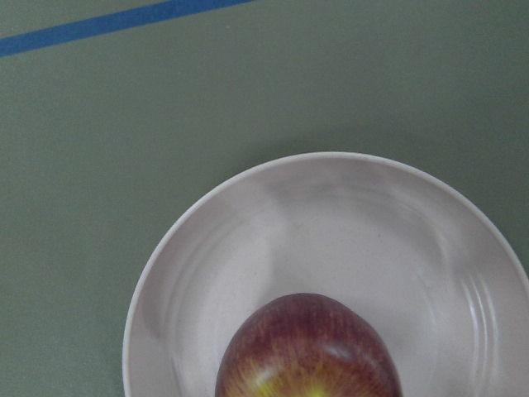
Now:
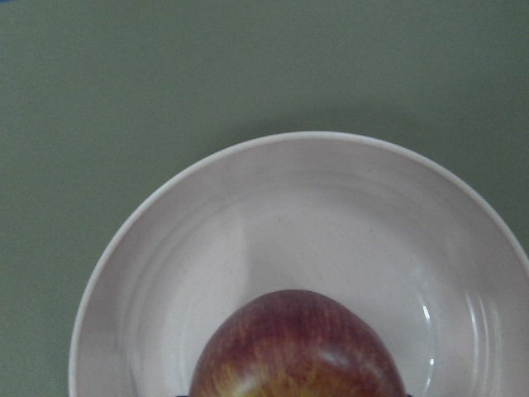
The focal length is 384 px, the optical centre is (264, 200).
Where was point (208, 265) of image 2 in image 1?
[236, 268]
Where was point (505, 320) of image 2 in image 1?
[500, 313]
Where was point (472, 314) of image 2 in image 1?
[471, 308]
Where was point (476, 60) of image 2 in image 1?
[472, 79]
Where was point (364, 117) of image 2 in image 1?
[370, 135]
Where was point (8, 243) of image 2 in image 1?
[64, 252]
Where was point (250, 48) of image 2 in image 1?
[268, 76]
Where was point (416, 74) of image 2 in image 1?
[417, 94]
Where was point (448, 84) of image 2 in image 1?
[446, 102]
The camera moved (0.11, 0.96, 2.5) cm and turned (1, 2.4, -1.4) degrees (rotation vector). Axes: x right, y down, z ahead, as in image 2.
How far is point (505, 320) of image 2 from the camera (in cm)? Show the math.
Match in image 1: (500, 313)
Lens distortion: small
Without the rotation = (500, 313) rotated by (-1, -2.4, 1.4) degrees = (477, 323)
Parallax in x = 477 - 505 = -28 px
Pixels from centre = 477 - 264 = 213 px
Depth = (focal length * move right - pixels from centre * move ahead) / parallax = (384 * 0.11 - 213 * 2.5) / (-28) = (42.24 - 532.5) / (-28) = -490.26 / (-28) = 17.5 cm
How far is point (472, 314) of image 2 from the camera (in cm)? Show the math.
Match in image 1: (471, 308)
Lens distortion: small
Without the rotation = (471, 308) rotated by (-1, -2.4, 1.4) degrees = (449, 318)
Parallax in x = 449 - 472 = -23 px
Pixels from centre = 449 - 264 = 185 px
Depth = (focal length * move right - pixels from centre * move ahead) / parallax = (384 * 0.11 - 185 * 2.5) / (-23) = (42.24 - 462.5) / (-23) = -420.26 / (-23) = 18.3 cm
